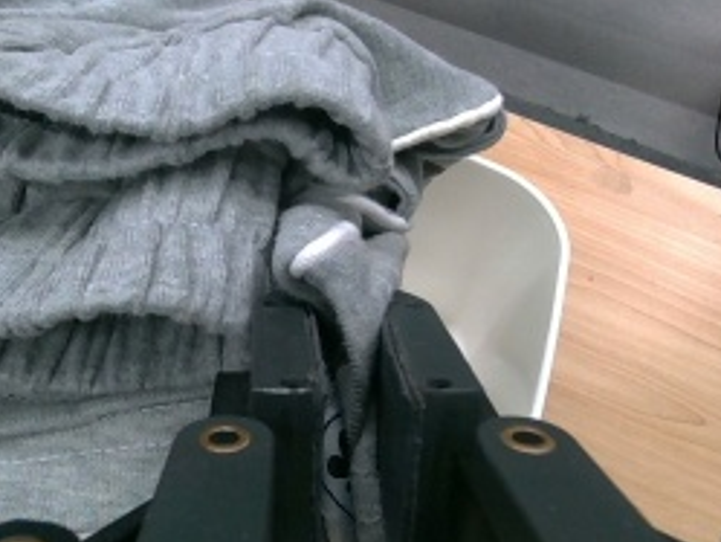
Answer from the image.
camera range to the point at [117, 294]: 9.6 cm
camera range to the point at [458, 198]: 27.0 cm
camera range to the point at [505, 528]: 6.4 cm
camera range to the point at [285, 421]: 7.9 cm
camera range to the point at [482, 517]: 7.2 cm
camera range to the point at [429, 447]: 7.8 cm
